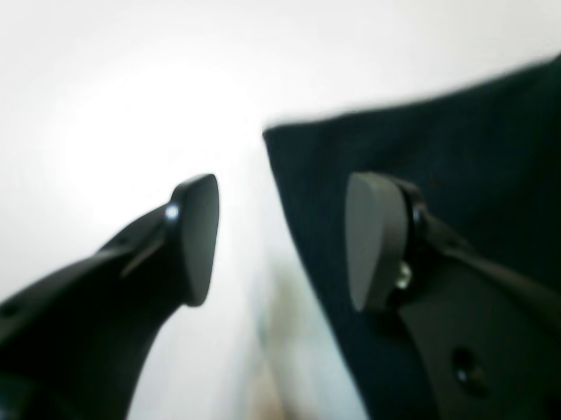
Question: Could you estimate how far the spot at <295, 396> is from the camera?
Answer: approximately 0.15 meters

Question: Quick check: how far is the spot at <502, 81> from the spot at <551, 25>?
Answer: approximately 0.06 meters

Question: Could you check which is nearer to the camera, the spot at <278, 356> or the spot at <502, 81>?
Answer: the spot at <278, 356>

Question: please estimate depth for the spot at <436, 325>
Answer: approximately 0.07 meters

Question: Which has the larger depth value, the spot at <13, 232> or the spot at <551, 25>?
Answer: the spot at <551, 25>

